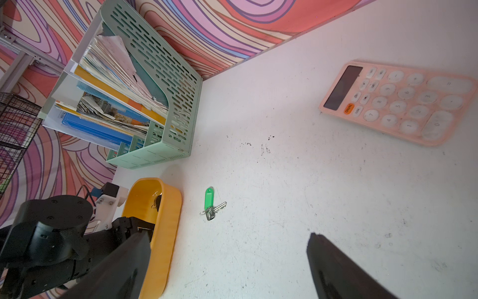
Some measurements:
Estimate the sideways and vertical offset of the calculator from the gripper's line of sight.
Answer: right: 22.5 centimeters, up: 4.2 centimeters
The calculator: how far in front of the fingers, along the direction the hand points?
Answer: 15.1 centimeters
